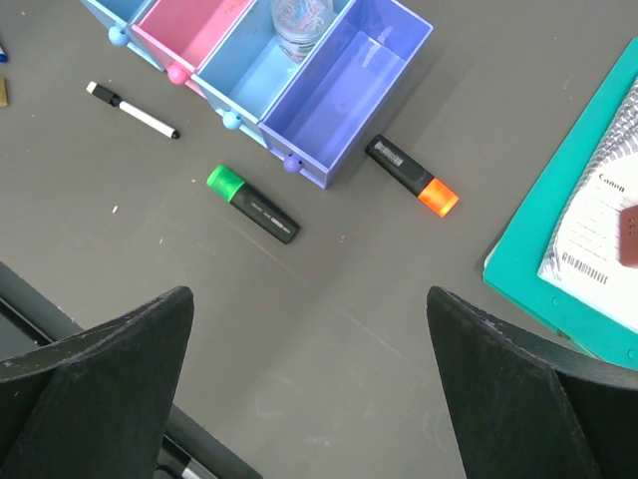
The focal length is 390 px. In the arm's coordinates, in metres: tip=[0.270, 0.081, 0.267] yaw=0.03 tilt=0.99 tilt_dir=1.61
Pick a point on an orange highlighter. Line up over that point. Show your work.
Orange highlighter: at (411, 178)
Where the gripper would land: (314, 291)
Offset right in the image ≈ 0.097 m
Offset up in the image ≈ 0.114 m
Image right, in the arm's axes = (cos(yaw), sin(yaw)) = (cos(0.03), sin(0.03)) = (1.000, 0.030)
Image up, in the arm's axes = (-sin(yaw), cos(yaw)) = (-0.030, 1.000)
Move = offset right × image right + offset up × image up = 0.097 × (1.000, 0.030) + 0.114 × (-0.030, 1.000) = (0.094, 0.117) m
Goal = tip + move = (0.270, 0.081) + (0.094, 0.117) = (0.364, 0.198) m
Distance to move = √(0.094² + 0.117²) = 0.150 m
Already lined up (within 0.02 m)? 0.150 ≥ 0.02, so no
